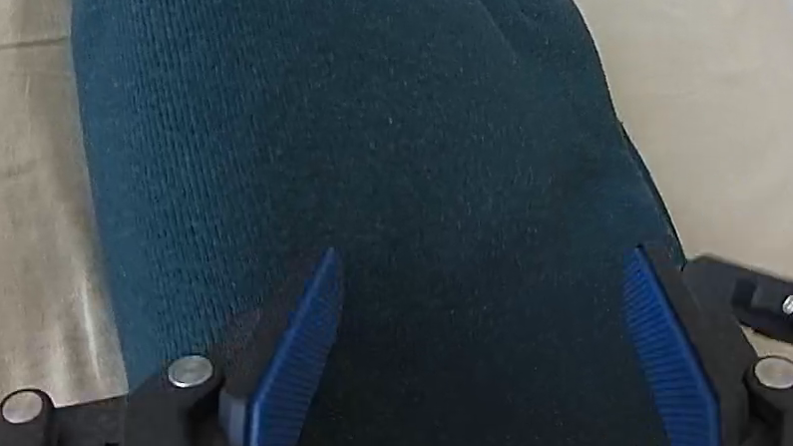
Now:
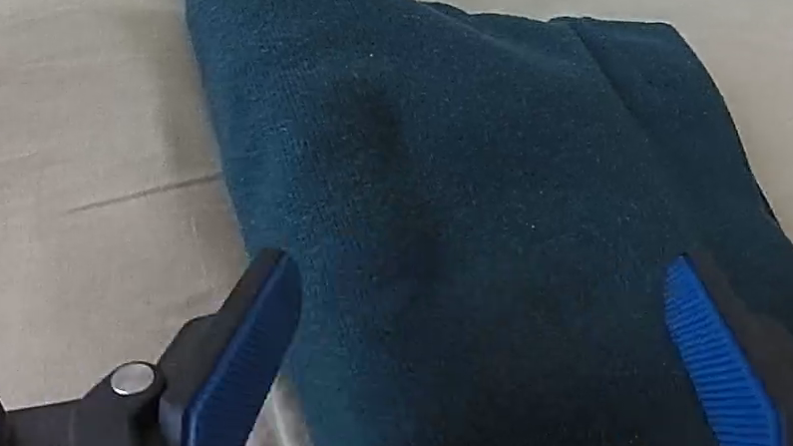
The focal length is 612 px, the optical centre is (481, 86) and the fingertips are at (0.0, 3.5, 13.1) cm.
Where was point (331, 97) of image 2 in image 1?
out of view
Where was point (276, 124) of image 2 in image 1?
out of view
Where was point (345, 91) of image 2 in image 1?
out of view
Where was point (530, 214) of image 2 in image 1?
[389, 105]
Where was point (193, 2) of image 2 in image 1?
out of view
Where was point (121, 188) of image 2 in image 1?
out of view
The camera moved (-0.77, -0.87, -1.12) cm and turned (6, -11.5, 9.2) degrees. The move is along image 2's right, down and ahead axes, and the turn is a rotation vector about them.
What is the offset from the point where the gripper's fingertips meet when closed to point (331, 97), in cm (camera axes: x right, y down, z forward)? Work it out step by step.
Same point in image 1: out of view, so can't triangulate
Depth ≈ 19.0 cm
Right of the camera = (x − centre x) × depth ÷ focal length = (331 − 481) × 19.0 ÷ 612 = -4.7 cm
Down from the camera = (y − centre y) × depth ÷ focal length = (97 − 86) × 19.0 ÷ 612 = 0.3 cm
Offset = (right, down, depth) − fingertips = (-4.7, 0.3, 19.0) − (0.0, 3.5, 13.1) = (-4.7, -3.2, 5.9) cm
If I closed now, would that point be between the fingertips? no
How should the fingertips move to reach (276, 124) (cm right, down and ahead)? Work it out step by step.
Same point in image 1: out of view, so can't triangulate
Depth ≈ 18.2 cm
Right of the camera ≈ -6.3 cm
Down from the camera ≈ 1.2 cm
Offset = (right, down, depth) − fingertips = (-6.3, 1.2, 18.2) − (0.0, 3.5, 13.1) = (-6.3, -2.3, 5.1) cm
If I closed now, would that point be between the fingertips? no
